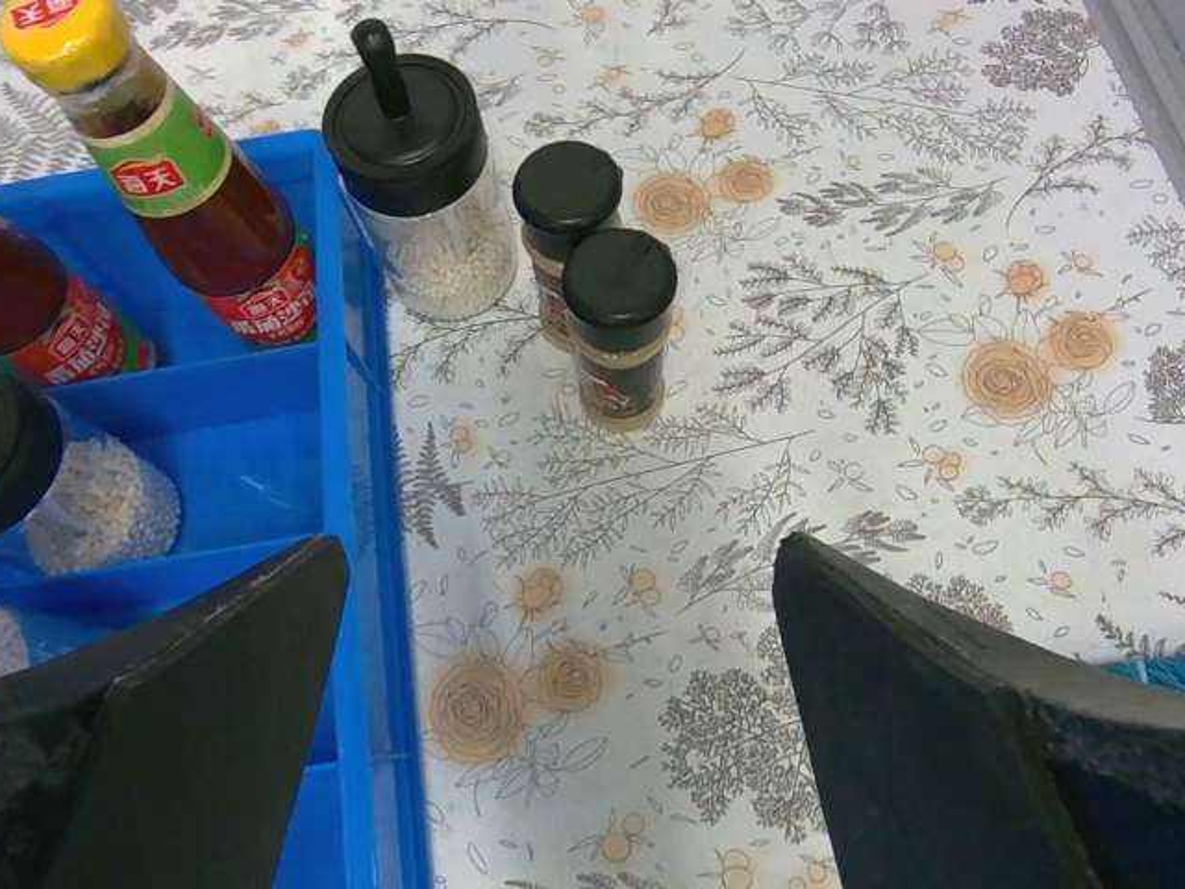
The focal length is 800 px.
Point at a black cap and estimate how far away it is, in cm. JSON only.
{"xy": [402, 112], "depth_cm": 30.2}
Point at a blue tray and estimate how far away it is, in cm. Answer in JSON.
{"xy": [265, 425], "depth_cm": 38.3}
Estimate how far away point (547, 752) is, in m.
0.328
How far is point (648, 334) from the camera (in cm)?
28.9
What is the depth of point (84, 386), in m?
0.335
